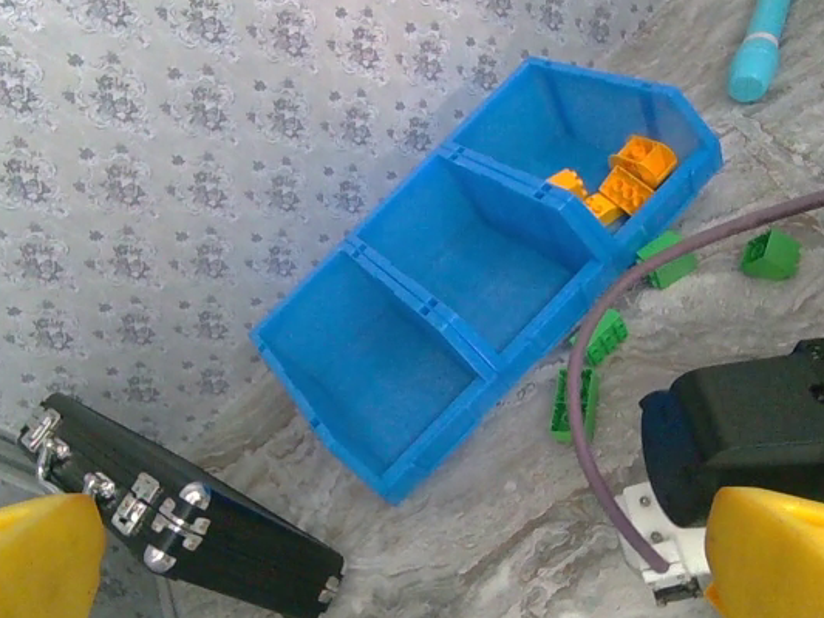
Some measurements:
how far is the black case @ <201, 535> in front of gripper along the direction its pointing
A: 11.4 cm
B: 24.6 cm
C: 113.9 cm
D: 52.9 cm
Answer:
B
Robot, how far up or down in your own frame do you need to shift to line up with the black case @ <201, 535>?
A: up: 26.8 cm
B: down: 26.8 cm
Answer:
B
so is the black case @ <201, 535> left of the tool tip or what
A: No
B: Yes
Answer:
B
